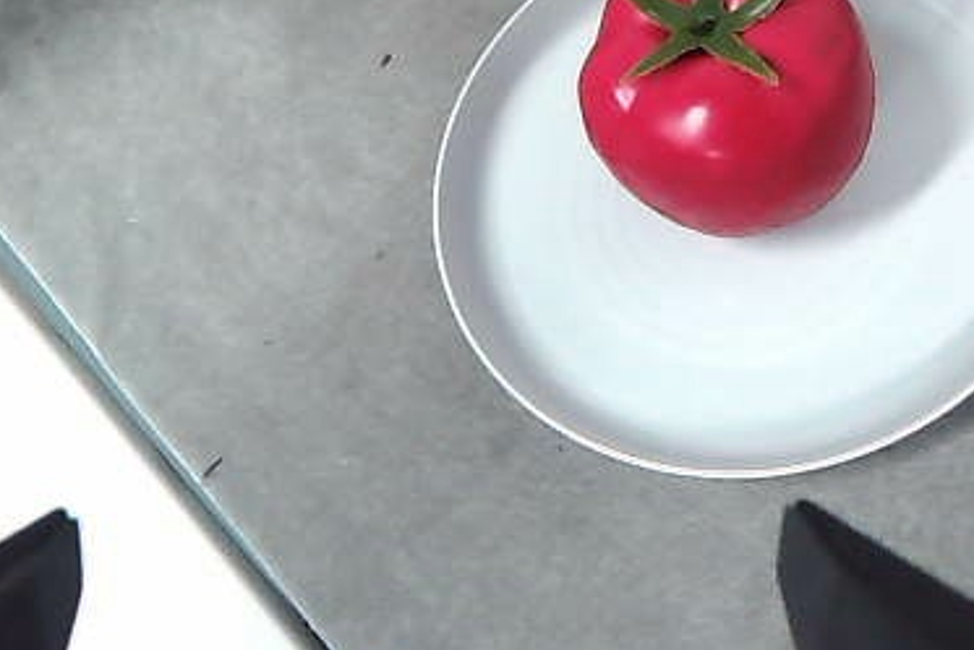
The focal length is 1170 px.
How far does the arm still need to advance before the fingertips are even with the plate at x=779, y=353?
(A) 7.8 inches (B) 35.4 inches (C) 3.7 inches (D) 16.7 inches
(A) 7.8 inches
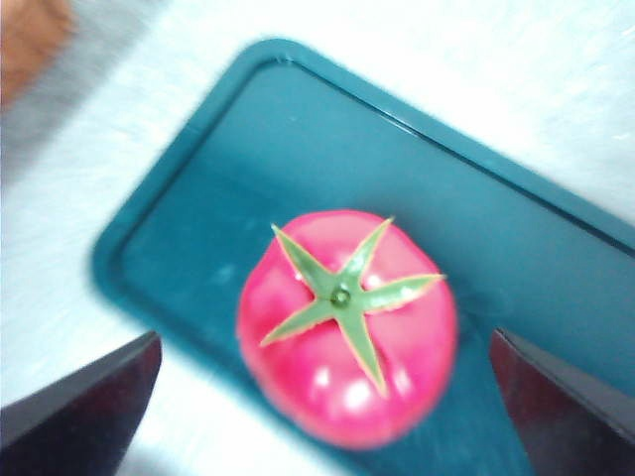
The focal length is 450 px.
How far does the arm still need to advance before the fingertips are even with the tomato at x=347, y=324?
0.4 inches
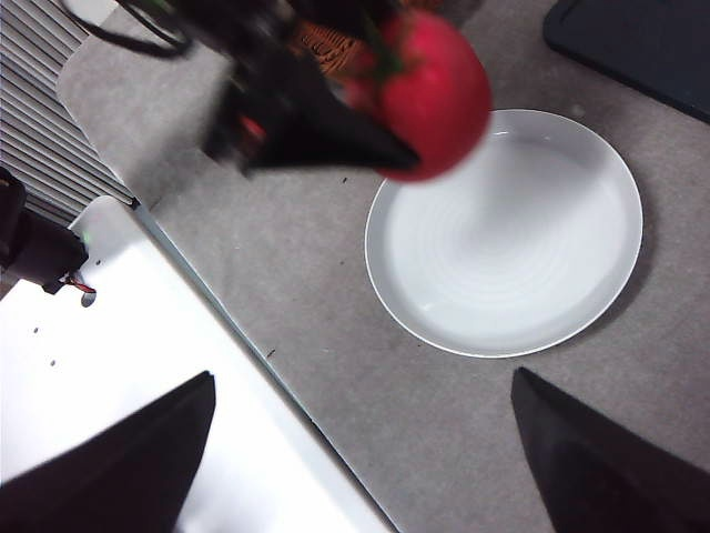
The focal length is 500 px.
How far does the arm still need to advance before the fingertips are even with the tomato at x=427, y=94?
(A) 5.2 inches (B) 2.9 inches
(A) 5.2 inches
